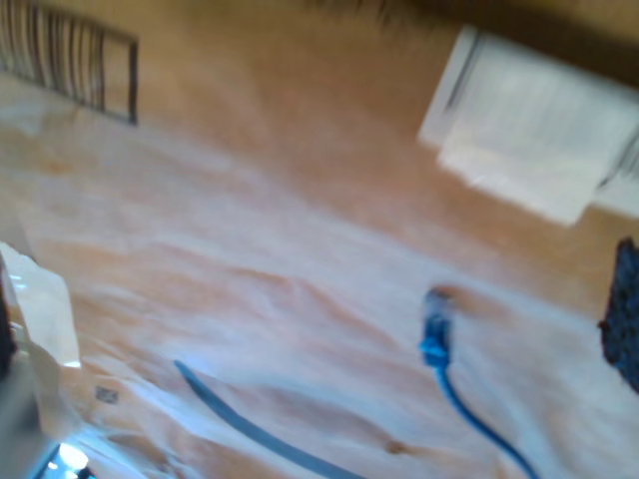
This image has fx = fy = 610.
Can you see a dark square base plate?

no

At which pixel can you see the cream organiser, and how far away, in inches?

not in this picture

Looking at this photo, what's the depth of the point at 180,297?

14.4 in

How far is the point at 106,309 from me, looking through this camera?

15.9 in

